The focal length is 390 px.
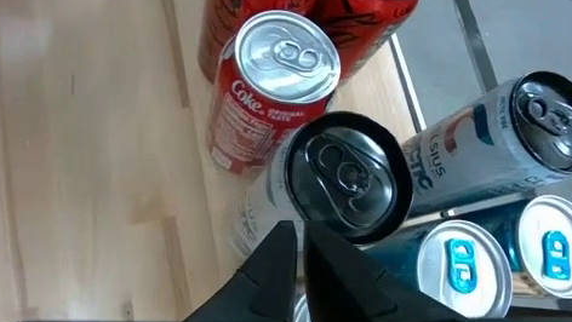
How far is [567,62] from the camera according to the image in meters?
1.814

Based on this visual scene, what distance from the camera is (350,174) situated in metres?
0.157

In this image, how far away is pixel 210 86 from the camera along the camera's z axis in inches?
12.38

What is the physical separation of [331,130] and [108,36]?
28.2 cm

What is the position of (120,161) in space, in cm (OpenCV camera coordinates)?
(-13.9, 0.1, 32.5)

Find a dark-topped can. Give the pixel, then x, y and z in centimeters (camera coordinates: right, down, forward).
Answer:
(348, 183), at (2.4, 0.9, 15.5)

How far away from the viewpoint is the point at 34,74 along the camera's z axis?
325 millimetres

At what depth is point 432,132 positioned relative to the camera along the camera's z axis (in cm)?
24.8

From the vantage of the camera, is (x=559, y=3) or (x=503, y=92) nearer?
(x=503, y=92)

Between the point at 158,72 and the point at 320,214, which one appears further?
the point at 158,72

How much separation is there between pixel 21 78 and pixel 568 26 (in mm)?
2266

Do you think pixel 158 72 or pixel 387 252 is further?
pixel 158 72

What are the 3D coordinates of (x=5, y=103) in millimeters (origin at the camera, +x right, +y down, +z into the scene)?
(-230, -47, 311)

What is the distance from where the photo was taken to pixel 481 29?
1.727 m

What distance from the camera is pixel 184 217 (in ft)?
1.073

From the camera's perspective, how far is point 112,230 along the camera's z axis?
307mm

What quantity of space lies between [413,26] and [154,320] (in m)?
1.610

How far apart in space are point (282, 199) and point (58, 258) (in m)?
0.227
